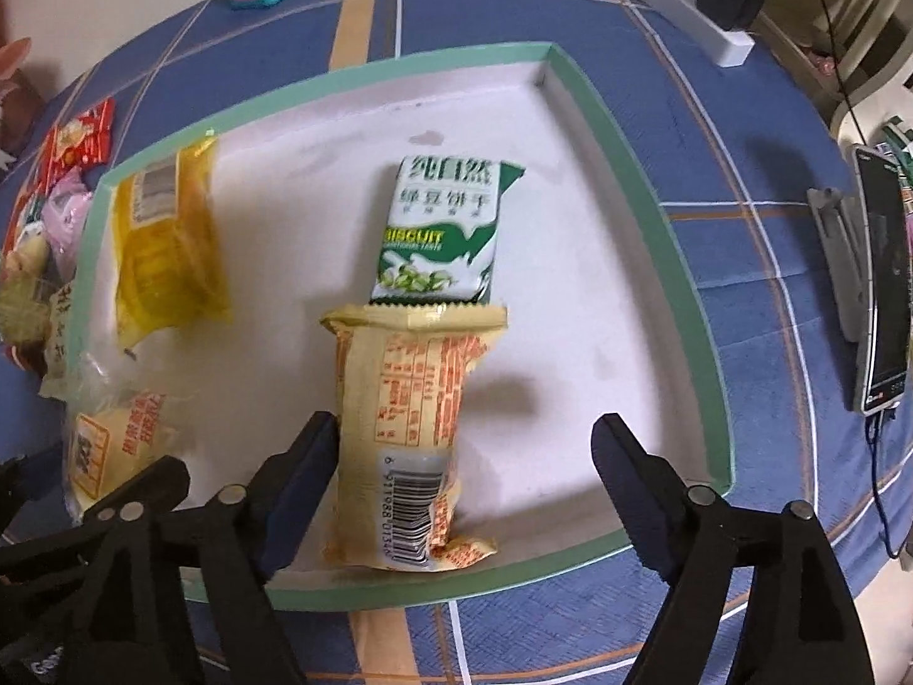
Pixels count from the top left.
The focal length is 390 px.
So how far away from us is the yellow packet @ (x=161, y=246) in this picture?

I'd estimate 12.0 cm.

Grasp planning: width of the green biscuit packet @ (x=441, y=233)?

I'd say 4.1 cm.

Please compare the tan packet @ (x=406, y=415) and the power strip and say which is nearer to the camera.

Looks like the tan packet.

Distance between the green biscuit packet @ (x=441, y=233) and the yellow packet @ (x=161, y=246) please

It comes to 11.5 cm.

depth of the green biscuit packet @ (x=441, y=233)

I'd say 13.6 cm.

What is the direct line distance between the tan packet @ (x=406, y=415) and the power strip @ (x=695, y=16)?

Roughly 36.4 cm in a straight line.

